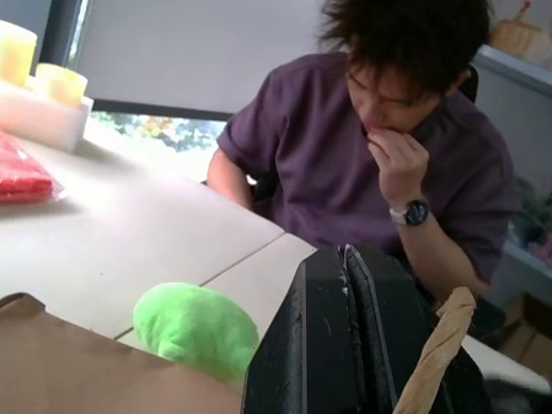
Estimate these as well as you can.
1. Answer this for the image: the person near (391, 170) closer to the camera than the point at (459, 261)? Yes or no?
Yes
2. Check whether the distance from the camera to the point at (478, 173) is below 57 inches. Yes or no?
Yes
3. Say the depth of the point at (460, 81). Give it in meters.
About 0.72 meters
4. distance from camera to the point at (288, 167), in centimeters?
About 95 centimeters
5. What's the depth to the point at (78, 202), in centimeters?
About 52 centimeters
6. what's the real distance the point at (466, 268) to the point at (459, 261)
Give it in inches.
About 1 inch
